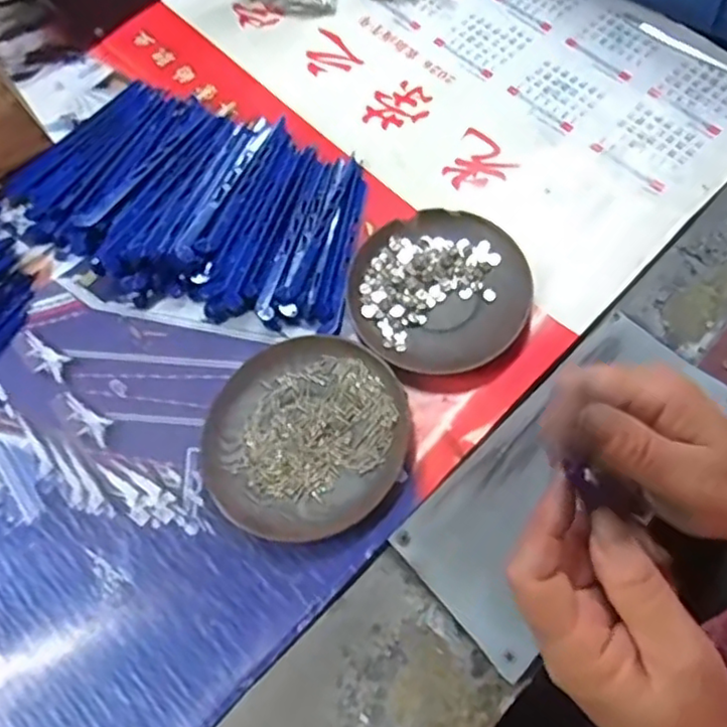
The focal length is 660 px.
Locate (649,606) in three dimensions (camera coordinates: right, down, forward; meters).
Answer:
(0.110, 0.092, 0.251)

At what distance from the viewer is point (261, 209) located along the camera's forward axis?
0.446 metres

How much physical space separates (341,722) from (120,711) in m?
0.112

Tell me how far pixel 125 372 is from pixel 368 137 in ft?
0.771

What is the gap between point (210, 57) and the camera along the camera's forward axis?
1.742 ft

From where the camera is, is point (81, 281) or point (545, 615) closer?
point (545, 615)

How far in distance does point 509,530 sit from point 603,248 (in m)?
0.195

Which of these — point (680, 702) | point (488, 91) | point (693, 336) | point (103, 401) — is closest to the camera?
point (680, 702)

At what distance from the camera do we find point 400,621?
0.363m

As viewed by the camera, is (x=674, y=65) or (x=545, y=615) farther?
(x=674, y=65)

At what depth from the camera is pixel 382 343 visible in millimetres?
410

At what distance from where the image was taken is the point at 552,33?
0.502m

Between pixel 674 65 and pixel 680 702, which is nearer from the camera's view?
pixel 680 702

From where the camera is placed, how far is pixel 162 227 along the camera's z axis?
438 mm

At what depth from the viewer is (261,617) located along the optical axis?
1.226 feet

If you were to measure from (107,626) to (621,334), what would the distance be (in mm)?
331

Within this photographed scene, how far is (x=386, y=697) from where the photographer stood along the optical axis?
35.3cm

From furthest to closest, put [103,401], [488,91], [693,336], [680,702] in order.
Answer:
[488,91]
[103,401]
[693,336]
[680,702]

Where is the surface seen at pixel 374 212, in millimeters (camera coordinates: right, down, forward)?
(9, -109, 464)

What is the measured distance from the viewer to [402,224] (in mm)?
438

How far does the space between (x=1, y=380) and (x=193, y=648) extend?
8.34 inches

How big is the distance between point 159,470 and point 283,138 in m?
0.238

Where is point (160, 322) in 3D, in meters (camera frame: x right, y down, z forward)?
(-0.131, -0.029, 0.450)
